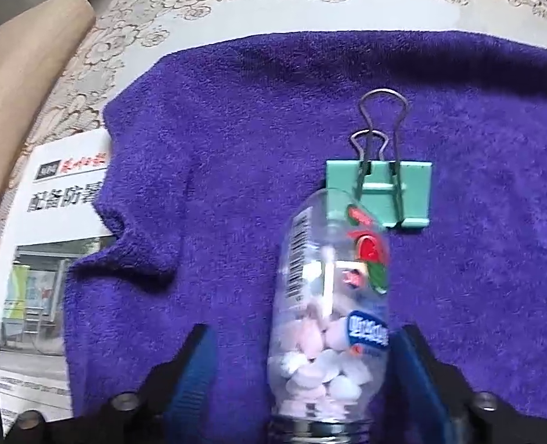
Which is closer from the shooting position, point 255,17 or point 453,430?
point 453,430

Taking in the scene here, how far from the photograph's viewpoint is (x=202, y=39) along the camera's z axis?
236 mm

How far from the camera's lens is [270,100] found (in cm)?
17.3

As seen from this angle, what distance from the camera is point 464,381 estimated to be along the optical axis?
0.249 feet

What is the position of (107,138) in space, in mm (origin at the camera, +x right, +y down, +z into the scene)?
(-101, -51, 196)

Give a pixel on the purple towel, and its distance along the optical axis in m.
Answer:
[485,116], 0.161 m

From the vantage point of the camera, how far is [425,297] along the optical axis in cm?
12.2

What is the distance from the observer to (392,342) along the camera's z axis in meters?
0.108

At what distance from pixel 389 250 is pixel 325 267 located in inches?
1.85

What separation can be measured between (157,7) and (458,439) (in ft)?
1.218

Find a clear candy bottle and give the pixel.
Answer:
(328, 335)

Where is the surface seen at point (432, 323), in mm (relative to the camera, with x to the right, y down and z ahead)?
(58, 37, 117)

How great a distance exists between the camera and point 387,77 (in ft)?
0.552

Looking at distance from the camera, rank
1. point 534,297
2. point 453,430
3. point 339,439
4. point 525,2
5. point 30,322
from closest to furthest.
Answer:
point 453,430, point 339,439, point 534,297, point 30,322, point 525,2

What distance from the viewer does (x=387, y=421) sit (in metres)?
0.103

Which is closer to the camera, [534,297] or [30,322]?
[534,297]

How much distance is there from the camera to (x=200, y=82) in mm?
166

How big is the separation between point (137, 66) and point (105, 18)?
0.142 meters

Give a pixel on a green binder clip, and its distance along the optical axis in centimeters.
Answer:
[378, 191], 13.1 centimeters

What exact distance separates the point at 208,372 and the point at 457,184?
127 mm
